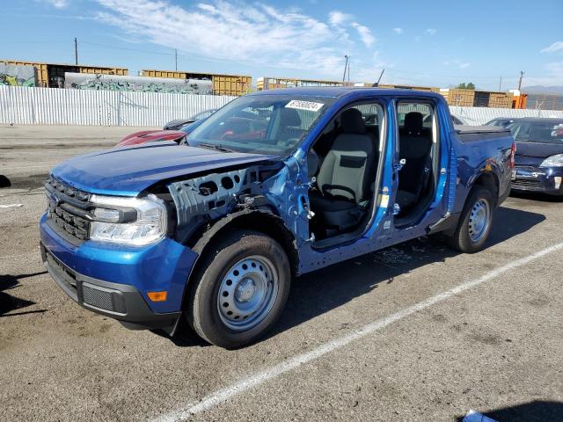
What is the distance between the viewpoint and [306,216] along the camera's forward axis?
3.38m

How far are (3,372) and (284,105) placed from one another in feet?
9.63

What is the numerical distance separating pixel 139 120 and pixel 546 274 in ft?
92.4

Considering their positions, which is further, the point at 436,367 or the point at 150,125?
the point at 150,125

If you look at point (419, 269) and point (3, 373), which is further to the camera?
point (419, 269)

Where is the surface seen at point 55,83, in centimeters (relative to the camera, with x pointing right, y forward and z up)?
(-1815, 3600, 1023)

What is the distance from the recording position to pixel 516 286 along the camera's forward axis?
14.8 ft

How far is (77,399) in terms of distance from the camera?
259 cm

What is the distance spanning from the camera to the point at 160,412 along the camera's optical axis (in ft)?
8.21

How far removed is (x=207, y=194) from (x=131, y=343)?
1287 millimetres

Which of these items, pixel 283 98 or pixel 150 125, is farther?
pixel 150 125

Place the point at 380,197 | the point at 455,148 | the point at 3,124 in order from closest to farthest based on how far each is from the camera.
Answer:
the point at 380,197 → the point at 455,148 → the point at 3,124

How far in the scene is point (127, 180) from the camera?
2.75 m

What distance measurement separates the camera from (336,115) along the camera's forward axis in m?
3.78

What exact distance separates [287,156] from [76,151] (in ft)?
42.5

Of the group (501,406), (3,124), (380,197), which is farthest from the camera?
(3,124)

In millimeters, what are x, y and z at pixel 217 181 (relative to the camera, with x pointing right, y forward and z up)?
(-407, 2857, 188)

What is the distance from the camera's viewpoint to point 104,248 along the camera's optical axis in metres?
2.67

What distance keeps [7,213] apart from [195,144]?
4.11 meters

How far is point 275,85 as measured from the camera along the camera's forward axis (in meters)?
32.6

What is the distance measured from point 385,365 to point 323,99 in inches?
88.1

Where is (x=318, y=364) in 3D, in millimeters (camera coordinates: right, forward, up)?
(253, 3023, -1037)

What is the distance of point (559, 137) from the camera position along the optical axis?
31.1 feet
